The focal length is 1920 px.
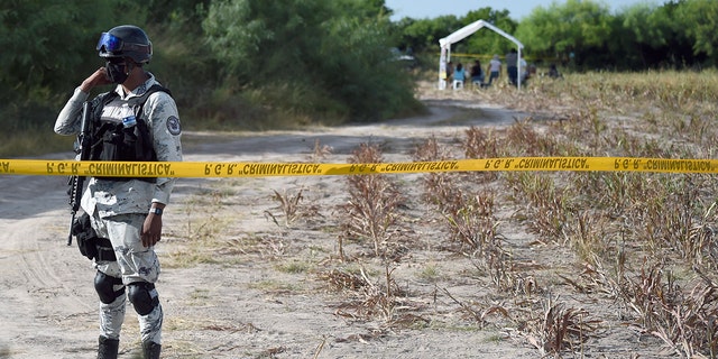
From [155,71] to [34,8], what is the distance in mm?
6691

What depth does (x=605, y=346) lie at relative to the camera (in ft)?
35.8

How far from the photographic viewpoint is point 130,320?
11910 millimetres

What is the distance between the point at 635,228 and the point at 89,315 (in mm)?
5569

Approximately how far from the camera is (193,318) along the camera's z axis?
39.6 feet

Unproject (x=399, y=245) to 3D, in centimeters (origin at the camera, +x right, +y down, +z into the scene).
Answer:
(34, 55, 1604)

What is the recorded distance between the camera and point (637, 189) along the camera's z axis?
58.6ft

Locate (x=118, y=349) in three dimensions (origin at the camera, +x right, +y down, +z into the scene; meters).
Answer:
(-1.28, 0.91, 10.24)

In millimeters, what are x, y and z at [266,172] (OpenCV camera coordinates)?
(-541, -43, 11225)

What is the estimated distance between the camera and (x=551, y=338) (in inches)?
411

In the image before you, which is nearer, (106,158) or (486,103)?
(106,158)

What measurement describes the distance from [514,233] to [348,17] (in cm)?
2951

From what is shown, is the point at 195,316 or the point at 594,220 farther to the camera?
the point at 594,220

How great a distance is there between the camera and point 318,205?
65.1 feet

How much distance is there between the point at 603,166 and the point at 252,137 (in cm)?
2327

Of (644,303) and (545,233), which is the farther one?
(545,233)

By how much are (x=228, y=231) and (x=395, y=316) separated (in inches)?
239

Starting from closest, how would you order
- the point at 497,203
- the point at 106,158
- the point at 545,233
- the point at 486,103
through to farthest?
the point at 106,158
the point at 545,233
the point at 497,203
the point at 486,103

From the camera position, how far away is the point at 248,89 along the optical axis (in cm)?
4142

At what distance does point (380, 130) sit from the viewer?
3906 cm

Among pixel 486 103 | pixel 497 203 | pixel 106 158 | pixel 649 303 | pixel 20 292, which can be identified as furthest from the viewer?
pixel 486 103

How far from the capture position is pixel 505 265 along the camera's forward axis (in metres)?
14.0

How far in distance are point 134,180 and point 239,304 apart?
3.74 meters
